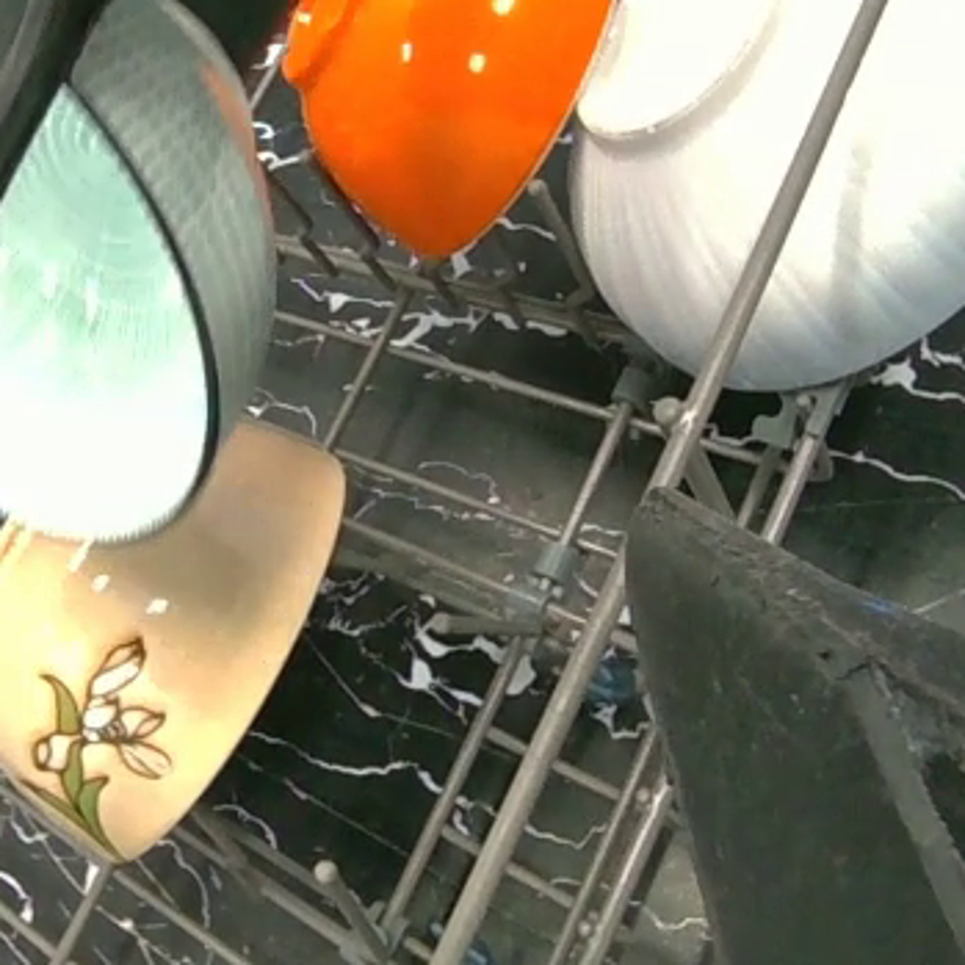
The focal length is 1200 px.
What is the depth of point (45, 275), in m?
0.207
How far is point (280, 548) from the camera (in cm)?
26.9
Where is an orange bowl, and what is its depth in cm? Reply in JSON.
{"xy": [449, 20], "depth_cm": 29.0}
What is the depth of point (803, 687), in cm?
9.7
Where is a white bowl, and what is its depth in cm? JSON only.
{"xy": [938, 175], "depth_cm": 24.1}
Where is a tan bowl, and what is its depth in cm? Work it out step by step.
Location: (123, 637)
Edges: (16, 783), (268, 426)
Apparent span = sqrt((268 - 16)**2 + (783 - 426)**2) = 437 px
Physical span ~ 10.2 cm
Depth = focal length * physical span / apparent span = 1200 * 10.2 / 437 = 28.0 cm
